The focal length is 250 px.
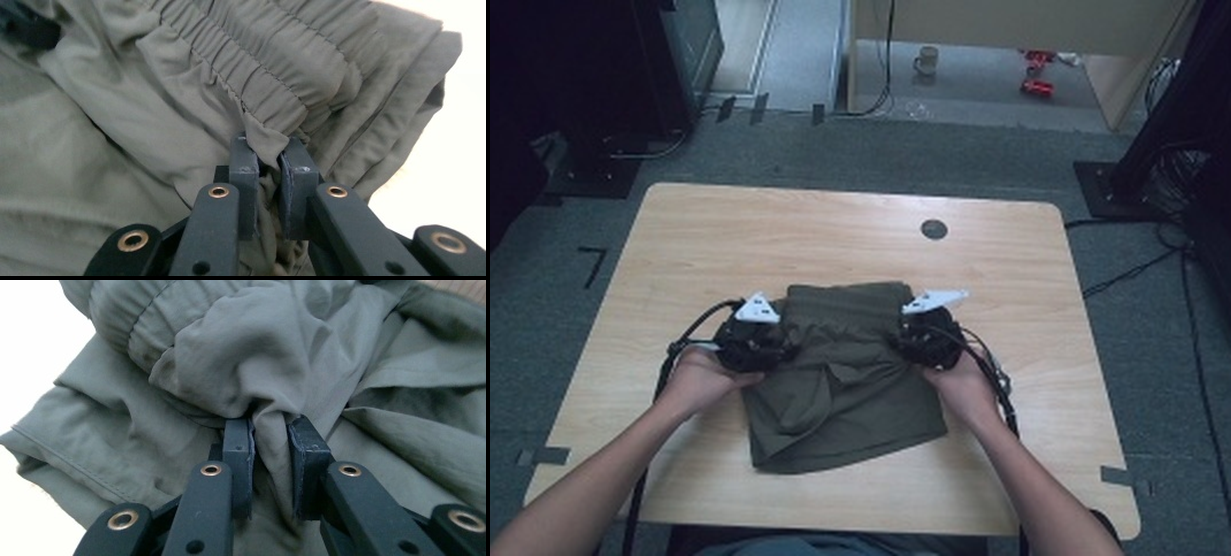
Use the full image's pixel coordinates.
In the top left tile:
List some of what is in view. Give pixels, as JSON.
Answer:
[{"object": "elastic waistband", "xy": [275, 63]}]

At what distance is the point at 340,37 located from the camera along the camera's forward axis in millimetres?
89

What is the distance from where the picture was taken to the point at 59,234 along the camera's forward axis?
4.33 inches

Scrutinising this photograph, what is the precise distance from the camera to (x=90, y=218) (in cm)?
10.7

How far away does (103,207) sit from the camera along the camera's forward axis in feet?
0.367

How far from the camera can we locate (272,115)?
0.091 metres

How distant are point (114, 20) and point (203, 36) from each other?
0.191 feet

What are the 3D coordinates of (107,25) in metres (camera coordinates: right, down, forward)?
(-0.070, -0.058, 0.129)

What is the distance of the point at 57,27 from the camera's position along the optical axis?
0.428ft

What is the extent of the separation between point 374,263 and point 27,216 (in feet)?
0.438

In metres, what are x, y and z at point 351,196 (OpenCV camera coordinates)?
(0.029, 0.016, 0.067)

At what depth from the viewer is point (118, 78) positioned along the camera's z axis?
13.6 centimetres

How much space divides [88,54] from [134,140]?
60 mm

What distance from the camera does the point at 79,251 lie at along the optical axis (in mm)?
109

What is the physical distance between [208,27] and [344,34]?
0.181 ft

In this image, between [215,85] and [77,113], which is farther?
[77,113]

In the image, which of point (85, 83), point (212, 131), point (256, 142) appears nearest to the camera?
point (256, 142)

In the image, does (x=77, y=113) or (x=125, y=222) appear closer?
(x=125, y=222)
